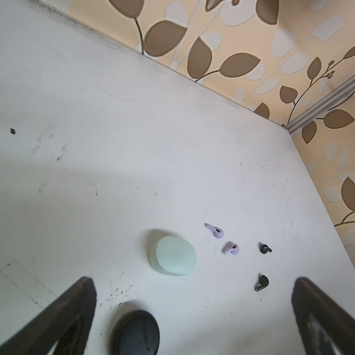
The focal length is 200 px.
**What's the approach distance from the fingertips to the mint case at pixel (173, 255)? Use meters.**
approx. 0.120 metres

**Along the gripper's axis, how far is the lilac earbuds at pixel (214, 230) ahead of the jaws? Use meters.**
approx. 0.192 metres

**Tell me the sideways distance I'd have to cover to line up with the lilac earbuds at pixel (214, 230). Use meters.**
right: 0.035 metres

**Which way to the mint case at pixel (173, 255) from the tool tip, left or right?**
left

